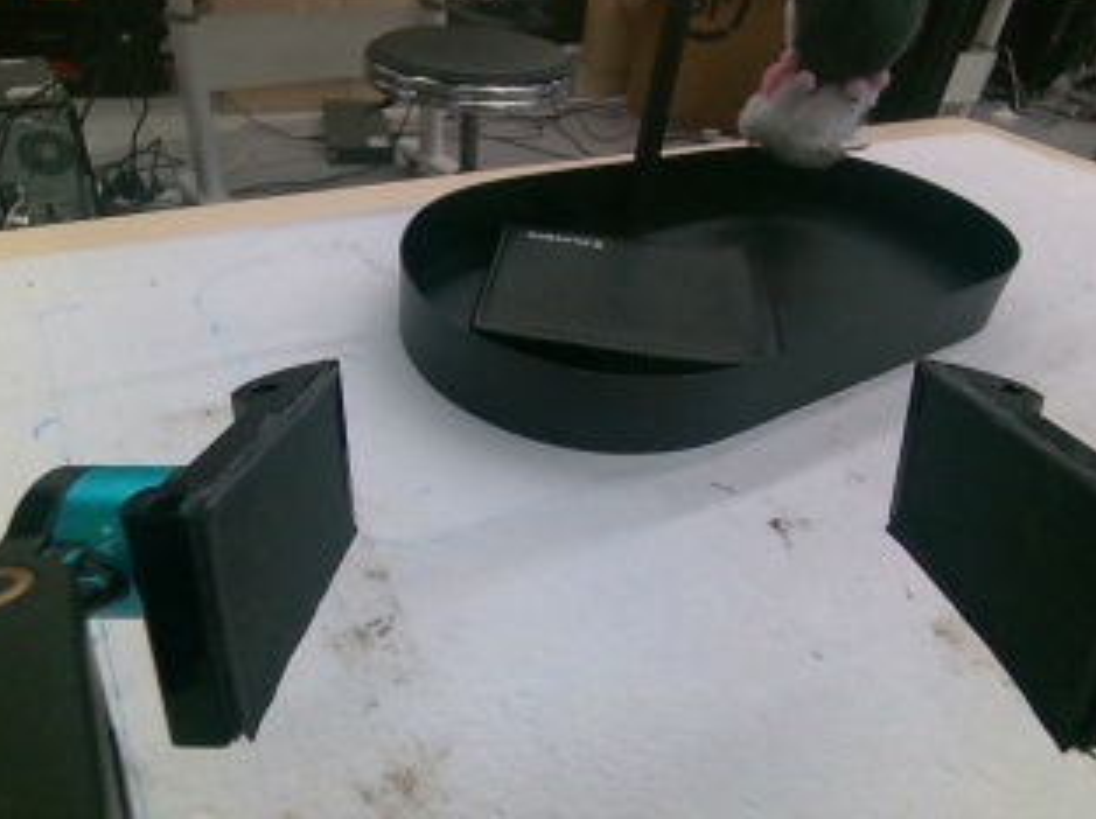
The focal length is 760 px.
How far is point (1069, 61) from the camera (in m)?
3.213
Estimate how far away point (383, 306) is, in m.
0.299
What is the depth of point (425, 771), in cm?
15.7
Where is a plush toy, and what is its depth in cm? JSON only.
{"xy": [852, 19], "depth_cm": 34.8}
